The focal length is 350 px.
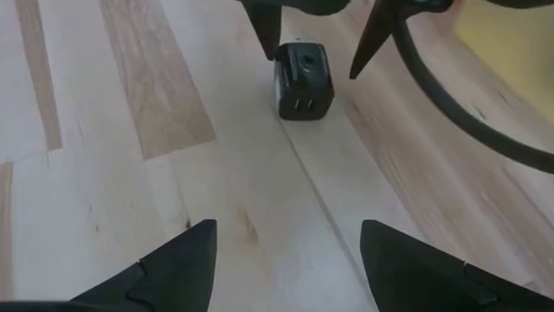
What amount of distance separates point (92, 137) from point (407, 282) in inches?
7.81

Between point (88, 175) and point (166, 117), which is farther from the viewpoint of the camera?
point (166, 117)

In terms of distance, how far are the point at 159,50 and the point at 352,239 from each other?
7.39 inches

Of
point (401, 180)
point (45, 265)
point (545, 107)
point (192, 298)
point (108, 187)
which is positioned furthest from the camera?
point (545, 107)

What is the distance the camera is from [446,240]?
0.657 ft

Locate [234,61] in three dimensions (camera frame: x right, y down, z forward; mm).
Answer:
(-32, -68, 255)

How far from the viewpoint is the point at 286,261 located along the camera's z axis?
184 mm

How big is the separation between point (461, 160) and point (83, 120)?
245 millimetres

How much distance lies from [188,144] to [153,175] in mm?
29

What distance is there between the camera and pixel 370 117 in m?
0.24

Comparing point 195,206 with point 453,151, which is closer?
point 195,206

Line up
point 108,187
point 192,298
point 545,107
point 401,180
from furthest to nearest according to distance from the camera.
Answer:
point 545,107, point 401,180, point 108,187, point 192,298

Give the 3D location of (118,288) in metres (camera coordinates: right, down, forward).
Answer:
(-0.029, 0.024, 0.060)

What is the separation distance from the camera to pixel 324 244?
0.19m

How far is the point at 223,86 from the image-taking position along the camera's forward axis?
0.795 feet

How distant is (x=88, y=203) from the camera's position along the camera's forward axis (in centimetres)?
18.8

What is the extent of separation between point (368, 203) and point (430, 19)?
188 millimetres

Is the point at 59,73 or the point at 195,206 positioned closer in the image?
the point at 195,206

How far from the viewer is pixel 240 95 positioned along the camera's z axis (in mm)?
239

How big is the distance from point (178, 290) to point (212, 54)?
217 mm

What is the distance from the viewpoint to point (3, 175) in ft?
0.62

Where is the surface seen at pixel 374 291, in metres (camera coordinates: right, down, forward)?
(0.027, 0.038, 0.097)

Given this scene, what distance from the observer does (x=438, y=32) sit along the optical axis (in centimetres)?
29.6
